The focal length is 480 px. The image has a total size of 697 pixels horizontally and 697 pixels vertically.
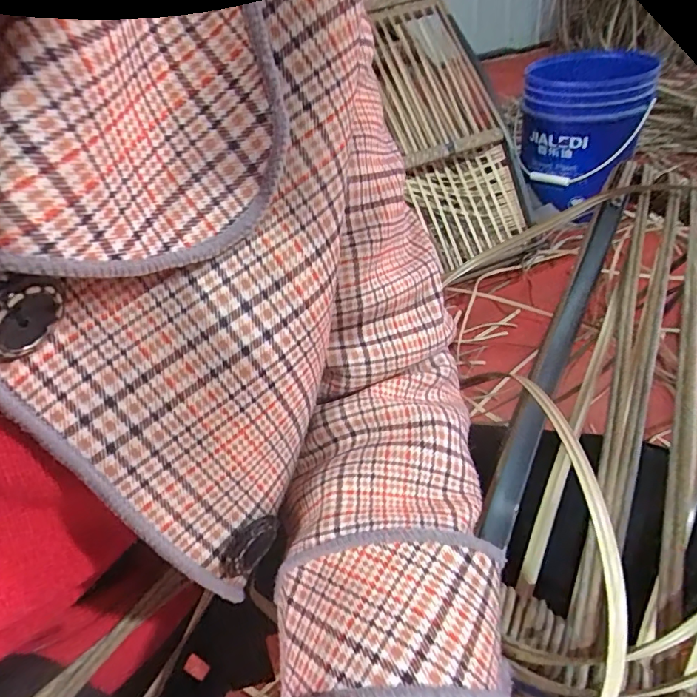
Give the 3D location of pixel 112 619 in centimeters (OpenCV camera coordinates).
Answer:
(-11.7, 13.5, 23.8)

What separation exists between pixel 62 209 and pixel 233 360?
2.53 inches

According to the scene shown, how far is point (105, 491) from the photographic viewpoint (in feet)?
0.480

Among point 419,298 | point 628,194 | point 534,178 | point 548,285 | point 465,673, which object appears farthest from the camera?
point 534,178

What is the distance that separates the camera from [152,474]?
15.1 cm

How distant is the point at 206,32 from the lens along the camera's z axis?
0.135 meters

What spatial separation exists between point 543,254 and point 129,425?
1214 millimetres

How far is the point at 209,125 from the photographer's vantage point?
139mm

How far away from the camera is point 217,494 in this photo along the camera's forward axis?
0.529ft

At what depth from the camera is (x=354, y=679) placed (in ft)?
0.433

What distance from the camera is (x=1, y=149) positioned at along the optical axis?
0.100 metres

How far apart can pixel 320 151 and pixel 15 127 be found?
7.8 centimetres

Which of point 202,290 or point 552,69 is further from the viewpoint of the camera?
point 552,69

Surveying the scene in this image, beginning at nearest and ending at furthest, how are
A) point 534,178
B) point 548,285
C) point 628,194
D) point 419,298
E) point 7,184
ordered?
point 7,184, point 419,298, point 628,194, point 548,285, point 534,178

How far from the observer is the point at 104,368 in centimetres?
14.3

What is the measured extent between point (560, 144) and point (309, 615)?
4.331 feet

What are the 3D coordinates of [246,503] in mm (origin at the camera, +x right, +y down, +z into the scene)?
(-36, 55, 169)

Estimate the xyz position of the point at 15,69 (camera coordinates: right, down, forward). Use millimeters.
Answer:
(-68, -57, 98)

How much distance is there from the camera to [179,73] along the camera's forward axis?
13.3 cm

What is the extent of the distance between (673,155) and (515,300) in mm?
824

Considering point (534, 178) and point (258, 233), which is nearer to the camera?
point (258, 233)

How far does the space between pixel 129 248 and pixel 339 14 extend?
0.091 meters

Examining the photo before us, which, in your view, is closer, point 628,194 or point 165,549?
point 165,549
